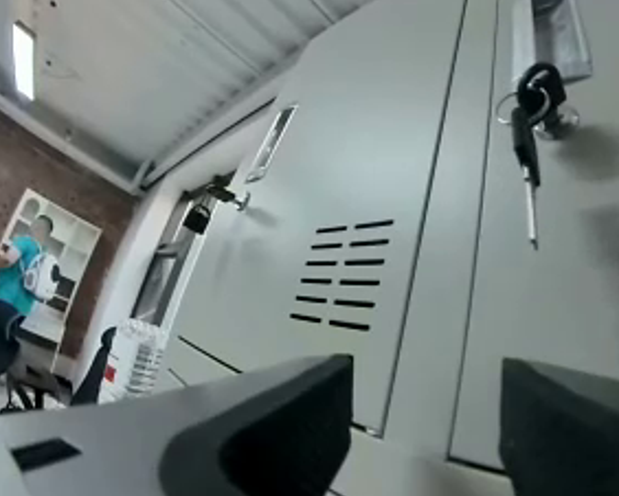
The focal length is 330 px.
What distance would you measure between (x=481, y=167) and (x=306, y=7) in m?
1.813

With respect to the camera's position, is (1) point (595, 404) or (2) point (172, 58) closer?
(1) point (595, 404)

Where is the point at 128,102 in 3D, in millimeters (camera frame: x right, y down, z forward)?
(-1845, -1332, 3100)

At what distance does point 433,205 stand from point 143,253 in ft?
13.968

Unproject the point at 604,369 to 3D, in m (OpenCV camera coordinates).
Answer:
(0.085, 0.042, 0.073)

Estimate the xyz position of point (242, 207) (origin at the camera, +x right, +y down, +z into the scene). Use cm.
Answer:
(-6.7, -3.9, 34.0)

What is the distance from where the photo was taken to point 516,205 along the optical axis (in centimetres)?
11.7

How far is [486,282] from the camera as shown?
0.118 m

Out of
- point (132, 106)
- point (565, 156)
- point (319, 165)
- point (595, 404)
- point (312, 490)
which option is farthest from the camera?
point (132, 106)

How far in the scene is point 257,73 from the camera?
6.964ft

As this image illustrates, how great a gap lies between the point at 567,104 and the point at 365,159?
131 mm

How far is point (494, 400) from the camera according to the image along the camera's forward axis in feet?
0.325

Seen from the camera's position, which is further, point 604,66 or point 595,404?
point 604,66

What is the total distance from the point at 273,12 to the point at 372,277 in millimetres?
1938

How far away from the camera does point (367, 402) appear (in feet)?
0.464

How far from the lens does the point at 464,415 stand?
106mm

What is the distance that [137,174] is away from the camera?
4500 millimetres

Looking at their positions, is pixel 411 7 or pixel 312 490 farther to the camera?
pixel 411 7

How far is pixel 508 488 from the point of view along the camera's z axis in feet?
0.277

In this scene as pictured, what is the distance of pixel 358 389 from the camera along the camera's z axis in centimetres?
14.8

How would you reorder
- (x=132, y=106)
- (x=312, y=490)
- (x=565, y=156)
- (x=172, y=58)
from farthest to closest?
(x=132, y=106) → (x=172, y=58) → (x=565, y=156) → (x=312, y=490)

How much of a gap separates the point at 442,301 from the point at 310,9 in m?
1.858

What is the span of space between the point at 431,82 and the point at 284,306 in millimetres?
178
